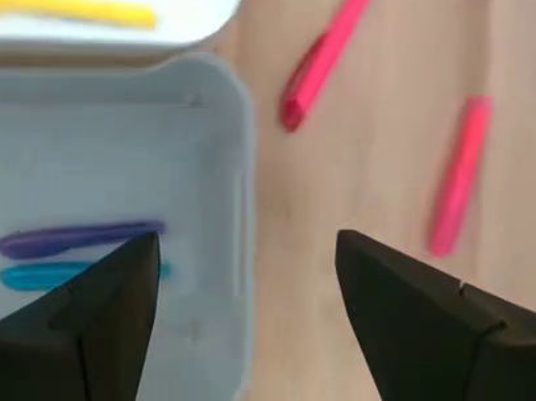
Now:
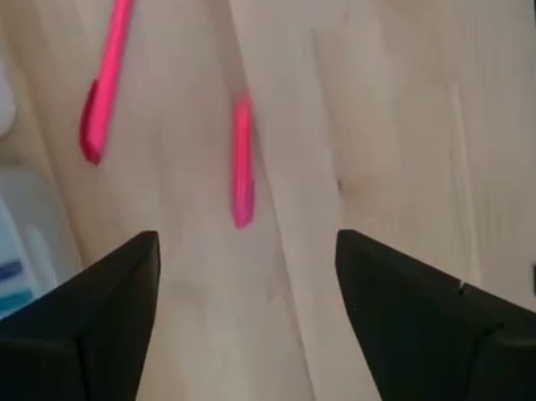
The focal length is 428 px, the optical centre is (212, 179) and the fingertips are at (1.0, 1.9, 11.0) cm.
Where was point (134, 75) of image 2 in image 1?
[363, 43]
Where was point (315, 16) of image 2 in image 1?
out of view
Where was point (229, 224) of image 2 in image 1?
[417, 241]
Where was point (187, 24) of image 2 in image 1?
[437, 5]
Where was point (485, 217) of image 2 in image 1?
out of view
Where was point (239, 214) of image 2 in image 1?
[438, 235]
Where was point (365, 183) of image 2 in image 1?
out of view
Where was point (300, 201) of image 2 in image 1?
[511, 242]
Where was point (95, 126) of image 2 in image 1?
[307, 86]
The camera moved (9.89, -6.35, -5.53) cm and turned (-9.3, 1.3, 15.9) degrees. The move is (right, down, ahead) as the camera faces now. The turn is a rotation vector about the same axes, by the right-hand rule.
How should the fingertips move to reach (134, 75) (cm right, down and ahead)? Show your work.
Match in image 1: (363, 43)
Lens distortion: small
With the camera's turn undone = (363, 43) rotated by (9.3, -1.3, -15.9) degrees = (307, -75)
Parallax in x = 307 - 134 = 173 px
Pixels from centre = 307 - 212 = 95 px
Depth = (focal length × move right - pixels from centre × move ahead) / parallax = (428 × 9.89 - 95 × (-5.53)) / 173 = (4232.92 - (-525.35)) / 173 = 4758.27 / 173 = 27.5 cm
Right of the camera = (x - centre x) × depth / focal length = (134 - 212) × 27.5 / 428 = -5.0 cm
Down from the camera = (y - centre y) × depth / focal length = (75 - 179) × 27.5 / 428 = -6.7 cm
From the fingertips = (right, down, depth) - fingertips = (-5.0, -6.7, 27.5) - (1.0, 1.9, 11.0) = (-6.0, -8.6, 16.5) cm
Between the fingers? no
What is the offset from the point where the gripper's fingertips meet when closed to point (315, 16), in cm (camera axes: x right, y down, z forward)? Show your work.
Match in image 1: out of view, so can't triangulate
Depth ≈ 27.2 cm
Right of the camera = (x - centre x) × depth / focal length = (315 - 212) × 27.2 / 428 = 6.5 cm
Down from the camera = (y - centre y) × depth / focal length = (16 - 179) × 27.2 / 428 = -10.4 cm
From the fingertips = (right, down, depth) - fingertips = (6.5, -10.4, 27.2) - (1.0, 1.9, 11.0) = (5.5, -12.3, 16.2) cm
Between the fingers? no
